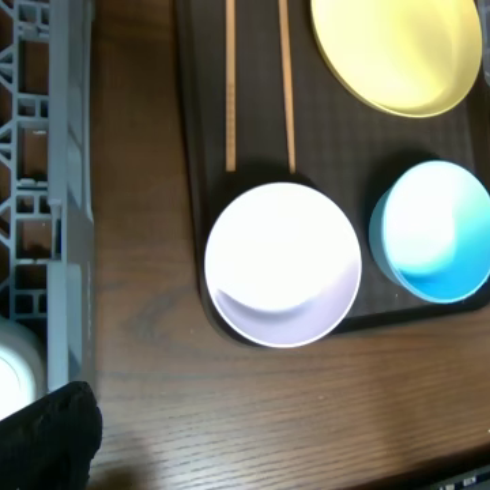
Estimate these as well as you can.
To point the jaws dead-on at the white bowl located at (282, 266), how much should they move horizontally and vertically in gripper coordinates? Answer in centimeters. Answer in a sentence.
To line the gripper up with the white bowl located at (282, 266) in its own frame, it should move 1.6 cm left and 10.3 cm down.

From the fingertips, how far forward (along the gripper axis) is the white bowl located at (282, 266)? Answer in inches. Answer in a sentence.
In the gripper's forward direction, the gap from the tips to the white bowl located at (282, 266) measures 9.8 in.

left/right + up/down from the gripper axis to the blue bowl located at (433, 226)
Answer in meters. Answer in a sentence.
To line the gripper up with the blue bowl located at (433, 226) in its own frame, it should move 0.123 m right and 0.093 m down.

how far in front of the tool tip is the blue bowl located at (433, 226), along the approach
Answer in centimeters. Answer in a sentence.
In the gripper's forward direction, the gap from the tips to the blue bowl located at (433, 226) measures 30.8 cm.

